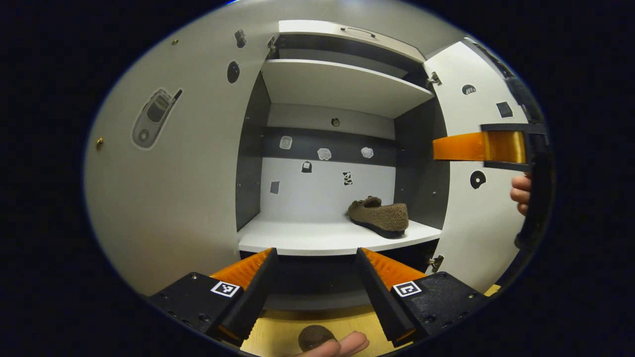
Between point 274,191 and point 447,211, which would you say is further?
point 274,191

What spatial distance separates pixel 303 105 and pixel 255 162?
0.955 ft

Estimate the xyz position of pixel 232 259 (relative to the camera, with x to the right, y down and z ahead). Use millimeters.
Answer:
(-136, 142, 203)

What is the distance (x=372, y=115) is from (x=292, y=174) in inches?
15.24

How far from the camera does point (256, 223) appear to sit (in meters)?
0.374

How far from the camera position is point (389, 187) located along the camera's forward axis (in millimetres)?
547

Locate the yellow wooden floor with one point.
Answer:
[283,331]

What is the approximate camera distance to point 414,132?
0.423 m

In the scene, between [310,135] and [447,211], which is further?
[310,135]

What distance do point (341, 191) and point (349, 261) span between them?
0.283m

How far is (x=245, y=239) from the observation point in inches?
10.32

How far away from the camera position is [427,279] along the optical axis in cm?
6.0

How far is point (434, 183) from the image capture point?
34.4 cm

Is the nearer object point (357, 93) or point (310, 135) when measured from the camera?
point (357, 93)

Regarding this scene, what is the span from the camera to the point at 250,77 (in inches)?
8.03

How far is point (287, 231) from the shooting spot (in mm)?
339

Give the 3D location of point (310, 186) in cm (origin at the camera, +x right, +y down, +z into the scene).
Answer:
(-2.1, 1.7, 51.4)

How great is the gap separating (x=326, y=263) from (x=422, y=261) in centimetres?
31.2
